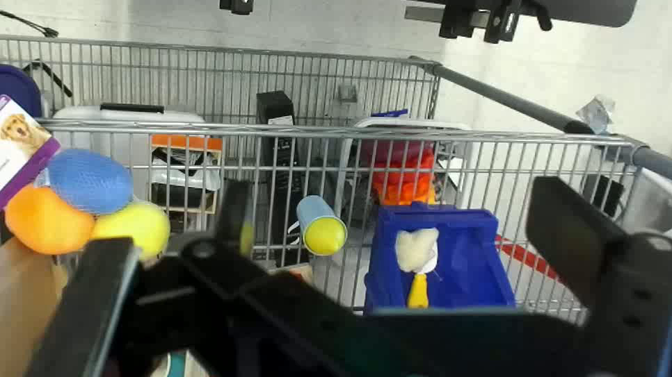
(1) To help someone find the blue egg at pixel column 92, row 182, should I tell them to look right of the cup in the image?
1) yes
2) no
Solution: 2) no
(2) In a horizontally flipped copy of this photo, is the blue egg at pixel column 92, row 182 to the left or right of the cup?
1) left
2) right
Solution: 2) right
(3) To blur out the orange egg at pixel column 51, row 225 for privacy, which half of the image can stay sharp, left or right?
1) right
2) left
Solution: 1) right
